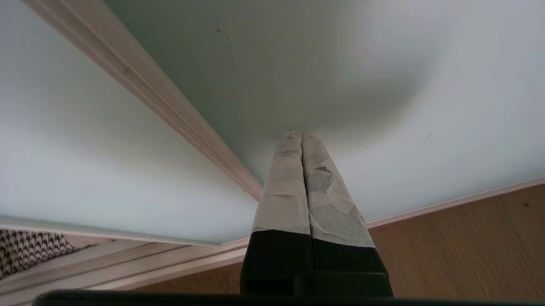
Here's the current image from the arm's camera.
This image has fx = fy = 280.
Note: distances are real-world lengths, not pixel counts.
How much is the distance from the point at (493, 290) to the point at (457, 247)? ~119 millimeters
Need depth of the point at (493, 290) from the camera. ~678 millimeters
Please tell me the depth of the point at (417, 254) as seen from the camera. ~730 millimeters
